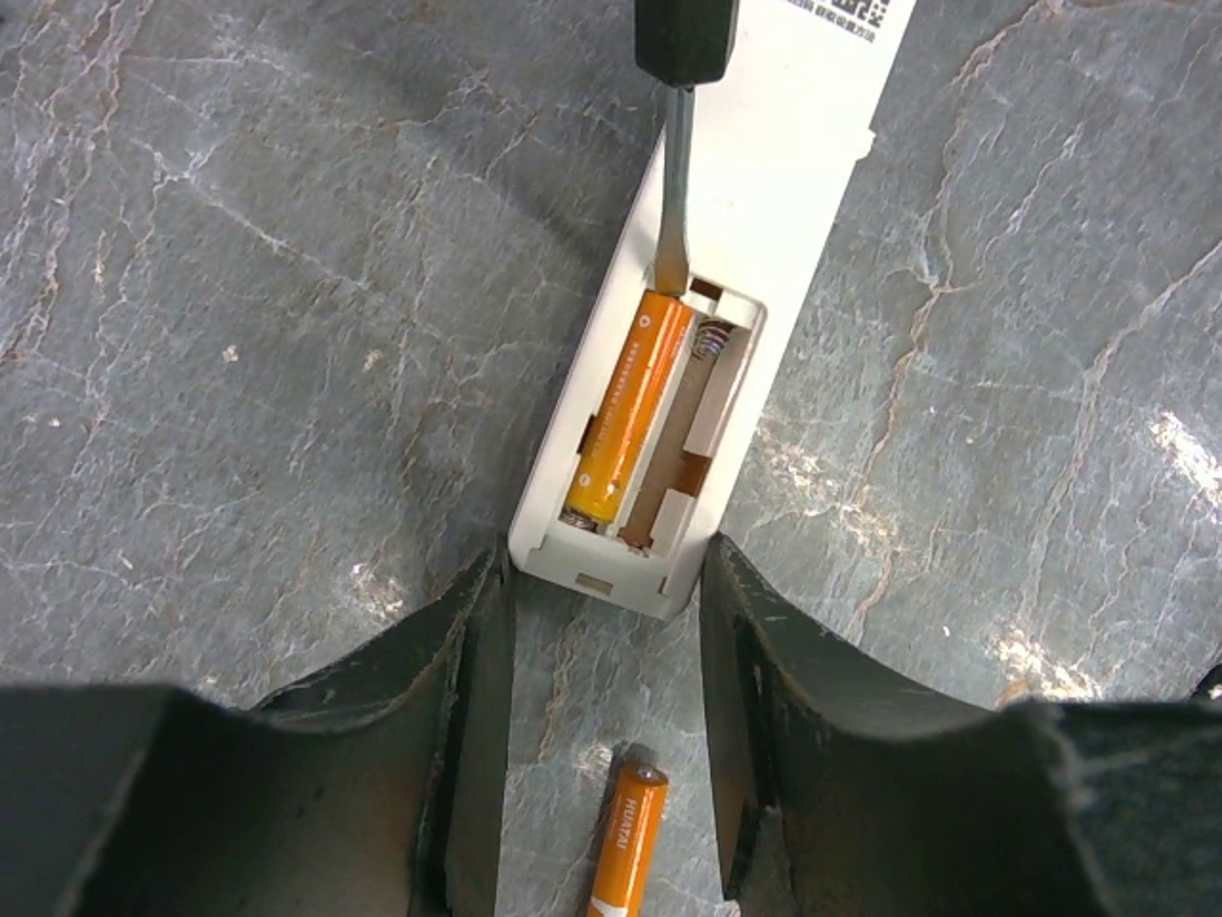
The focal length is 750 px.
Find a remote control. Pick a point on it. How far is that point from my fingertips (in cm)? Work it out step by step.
Where the fingertips would meet: pixel (610, 558), depth: about 14.9 cm
Remote control: pixel (774, 230), depth: about 13.7 cm
Forward = object depth - fingertip depth = 13.7 - 14.9 = -1.2 cm
Right of the fingertips: about 3.0 cm
Down from the fingertips: about -6.2 cm
Total distance = sqrt(forward^2 + right^2 + down^2) = sqrt((-1.2)^2 + 3.0^2 + (-6.2)^2) = 7.0 cm
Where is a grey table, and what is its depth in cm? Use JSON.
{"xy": [249, 344], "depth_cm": 14.3}
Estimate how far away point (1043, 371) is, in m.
0.169
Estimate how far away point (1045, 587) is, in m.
0.172
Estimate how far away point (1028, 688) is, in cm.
17.3
